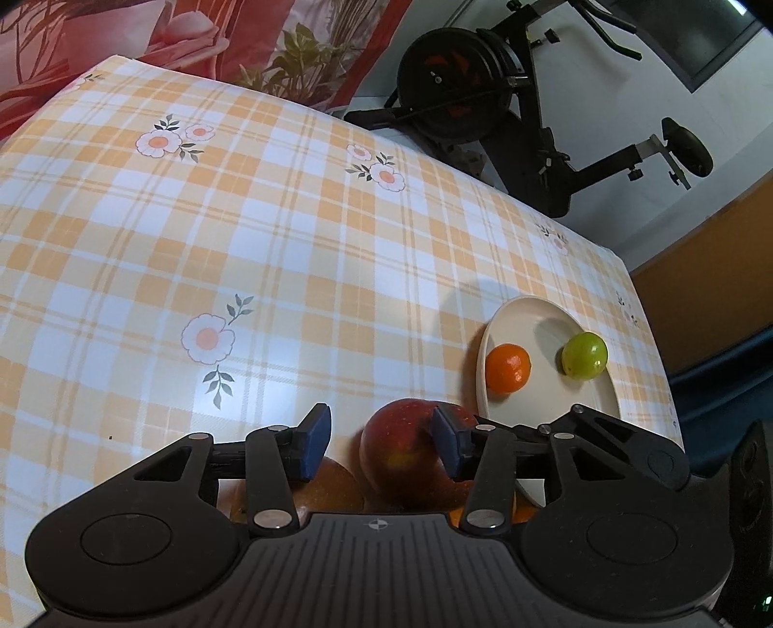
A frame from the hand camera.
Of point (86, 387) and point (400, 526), point (400, 526) is higher.
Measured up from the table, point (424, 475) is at 5.8 centimetres.
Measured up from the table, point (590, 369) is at 3.4 centimetres.
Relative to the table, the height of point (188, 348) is 0.0 centimetres.
